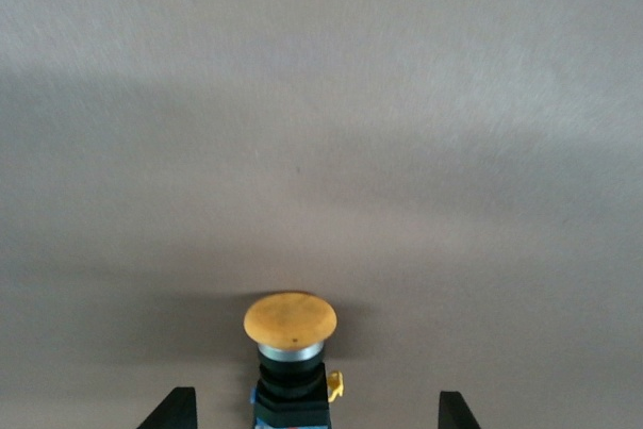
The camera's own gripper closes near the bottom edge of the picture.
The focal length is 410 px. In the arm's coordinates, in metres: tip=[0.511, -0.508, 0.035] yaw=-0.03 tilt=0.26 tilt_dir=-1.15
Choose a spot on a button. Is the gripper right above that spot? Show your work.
Button: pixel (290, 390)
Where the gripper would land: (315, 387)
Error right in the picture: about -0.011 m
Error up in the picture: about 0.001 m
Picture right, in the arm's axes = (cos(yaw), sin(yaw)) = (cos(-0.03), sin(-0.03)) = (1.000, -0.030)
Picture up, in the arm's axes = (-sin(yaw), cos(yaw)) = (0.030, 1.000)
Move = error right * picture right + error up * picture up = -0.011 * (1.000, -0.030) + 0.001 * (0.030, 1.000) = (-0.011, 0.001) m
Goal = tip + move = (0.511, -0.508) + (-0.011, 0.001) = (0.500, -0.507) m
Length of the move = sqrt((-0.011)^2 + 0.001^2) = 0.011 m
Lined up (within 0.02 m)? 0.011 < 0.02, so yes
